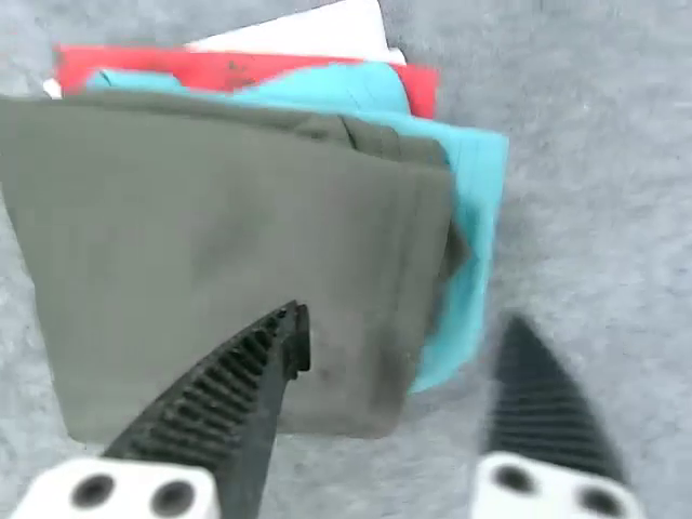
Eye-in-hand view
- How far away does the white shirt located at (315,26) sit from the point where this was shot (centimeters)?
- 26.0 centimeters, roughly.
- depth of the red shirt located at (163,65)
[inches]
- It's 9.5 inches away.
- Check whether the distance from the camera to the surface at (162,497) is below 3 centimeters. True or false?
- False
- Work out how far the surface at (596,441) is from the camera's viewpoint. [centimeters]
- Roughly 8.5 centimeters from the viewpoint.
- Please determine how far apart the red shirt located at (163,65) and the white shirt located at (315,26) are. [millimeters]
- ~80 millimeters
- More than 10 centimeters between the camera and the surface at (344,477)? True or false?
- True
